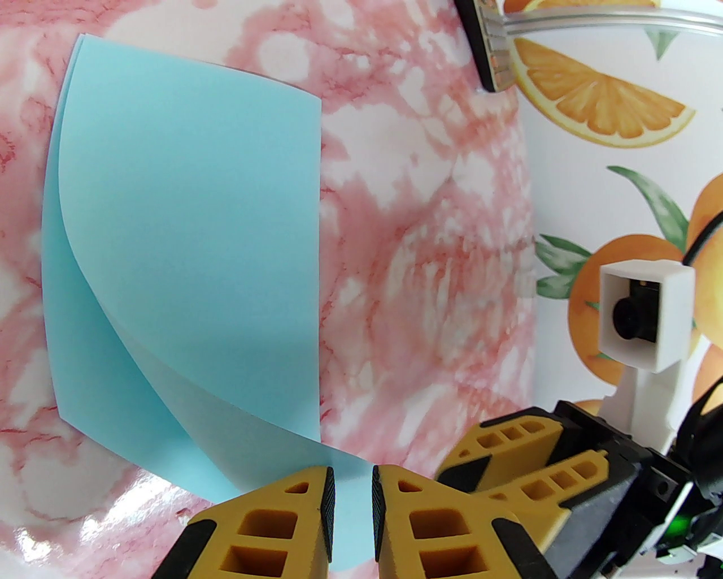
Q1. Estimate how far from the lens the paper located at (186,226) is.
A1. 4.0 inches

Q2. Is the distance from the camera to the spot at pixel (429,191) greater than the distance to the spot at pixel (551,320)? Answer yes or no.
A2. No

Q3. The paper located at (186,226) to the spot at pixel (55,466), how far?
A3. 3.1 inches

Q4. For this image, determine the depth of the spot at pixel (360,419).
A4. 6.9 inches

Q5. Could you estimate how far the spot at pixel (55,466) is from the camera?
A5. 2.6 inches

Q6. Tell me the distance from the camera to the spot at pixel (199,332).
A6. 4.2 inches

Q7. When you look at this picture and think about how far things are from the camera, which would you say is nearer, the spot at pixel (222,515) or the spot at pixel (261,39)?
A7. The spot at pixel (222,515)

Q8. Report the point-to-point distance between the spot at pixel (429,191) and the spot at pixel (551,320).
A8. 19.0 inches

